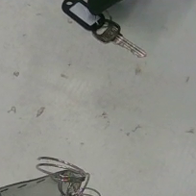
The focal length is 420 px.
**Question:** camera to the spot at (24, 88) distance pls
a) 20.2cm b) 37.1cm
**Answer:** b)

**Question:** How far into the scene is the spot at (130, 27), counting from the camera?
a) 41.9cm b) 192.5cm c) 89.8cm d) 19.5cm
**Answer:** a)

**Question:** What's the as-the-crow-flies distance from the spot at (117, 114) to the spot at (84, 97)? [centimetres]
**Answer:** 3.2cm.

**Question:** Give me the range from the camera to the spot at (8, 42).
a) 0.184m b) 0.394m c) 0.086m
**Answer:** b)

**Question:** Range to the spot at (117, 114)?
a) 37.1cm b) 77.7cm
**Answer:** a)

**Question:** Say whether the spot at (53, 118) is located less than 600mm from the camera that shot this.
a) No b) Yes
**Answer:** b)

